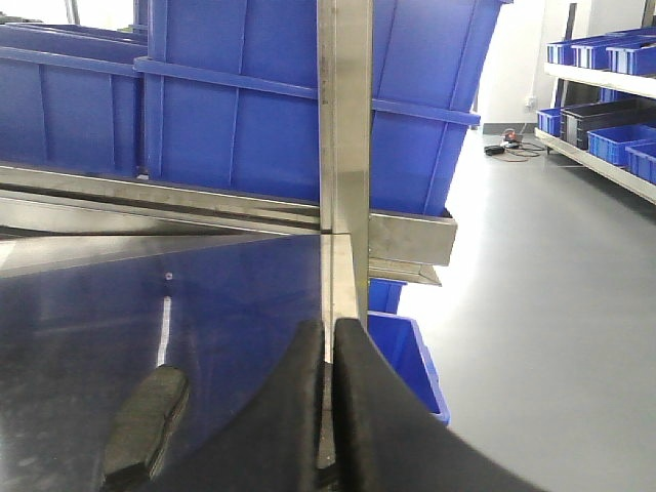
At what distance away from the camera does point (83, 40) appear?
0.788 metres

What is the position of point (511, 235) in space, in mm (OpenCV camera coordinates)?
(969, 31, 2652)

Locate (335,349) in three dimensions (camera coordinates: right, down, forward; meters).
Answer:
(0.002, 0.026, 0.110)

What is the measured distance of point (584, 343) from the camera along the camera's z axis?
5.779 ft

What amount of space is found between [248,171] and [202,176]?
67mm

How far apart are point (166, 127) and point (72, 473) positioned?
497 millimetres

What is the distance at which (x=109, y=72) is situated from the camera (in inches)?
27.30

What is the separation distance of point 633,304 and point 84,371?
2125mm

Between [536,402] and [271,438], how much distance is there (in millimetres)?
1635

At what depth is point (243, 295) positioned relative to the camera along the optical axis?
1.654ft

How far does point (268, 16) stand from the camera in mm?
647

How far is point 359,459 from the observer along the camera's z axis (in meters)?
0.067

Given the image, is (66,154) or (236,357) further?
(66,154)

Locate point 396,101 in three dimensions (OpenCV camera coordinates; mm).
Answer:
(93, -170, 676)

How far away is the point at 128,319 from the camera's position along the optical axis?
46.4 centimetres

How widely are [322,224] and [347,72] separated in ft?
0.630

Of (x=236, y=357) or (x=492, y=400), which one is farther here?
(x=492, y=400)

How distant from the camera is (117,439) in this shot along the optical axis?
1.028 feet

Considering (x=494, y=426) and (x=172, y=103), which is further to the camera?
(x=494, y=426)

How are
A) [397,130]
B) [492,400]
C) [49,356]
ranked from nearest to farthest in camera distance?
1. [49,356]
2. [397,130]
3. [492,400]

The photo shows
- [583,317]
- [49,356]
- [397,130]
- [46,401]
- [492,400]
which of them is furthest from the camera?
[583,317]

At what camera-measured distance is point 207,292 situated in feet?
1.677

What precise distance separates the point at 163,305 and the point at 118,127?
36.5cm
